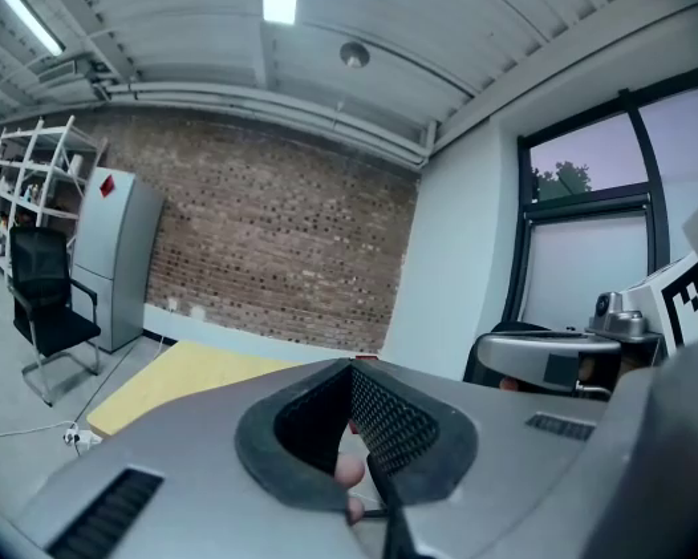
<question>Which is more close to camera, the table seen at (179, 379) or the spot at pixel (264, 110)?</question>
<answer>The table seen at (179, 379)</answer>
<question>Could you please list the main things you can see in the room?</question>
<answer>Chair, refrigerator, shelving, yellow tabletop, brick wall, window</answer>
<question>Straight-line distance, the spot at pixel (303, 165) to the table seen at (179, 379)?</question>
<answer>Around 1.94 metres</answer>
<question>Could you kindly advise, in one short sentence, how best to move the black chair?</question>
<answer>Hold it firmly by its frame or armrests and lift it slightly rather than dragging it.</answer>
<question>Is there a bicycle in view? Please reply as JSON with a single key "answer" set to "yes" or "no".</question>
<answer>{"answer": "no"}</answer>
